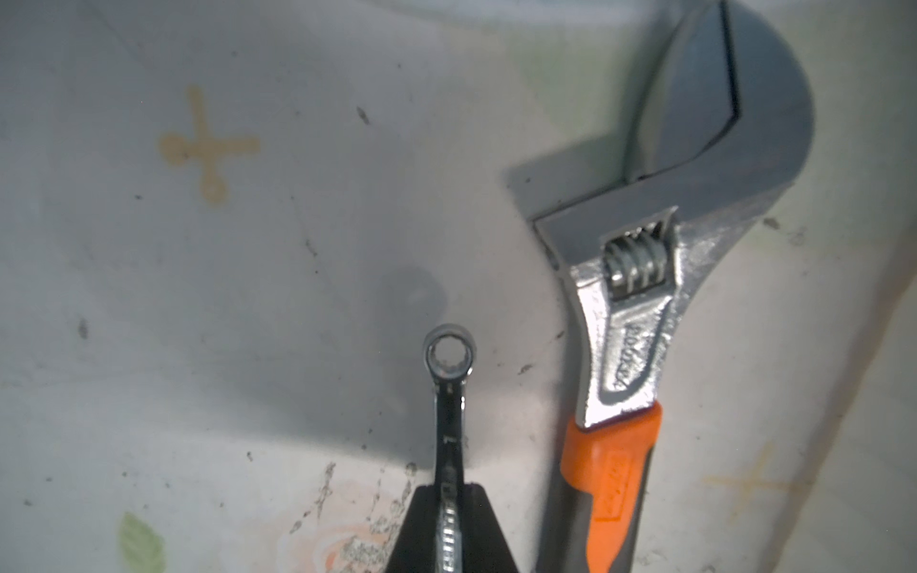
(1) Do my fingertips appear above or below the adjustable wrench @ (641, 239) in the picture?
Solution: In the picture, the fingertips are below the adjustable wrench @ (641, 239).
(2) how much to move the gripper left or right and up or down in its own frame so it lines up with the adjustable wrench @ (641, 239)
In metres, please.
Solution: You'd move 0.044 m right and 0.067 m up.
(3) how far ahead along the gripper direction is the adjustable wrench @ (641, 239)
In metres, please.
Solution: 0.009 m in the pointing direction.
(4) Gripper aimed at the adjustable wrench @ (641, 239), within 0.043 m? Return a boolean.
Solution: false
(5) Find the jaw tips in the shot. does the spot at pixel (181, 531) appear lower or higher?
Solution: In the shot, the spot at pixel (181, 531) appears lower than the jaw tips.
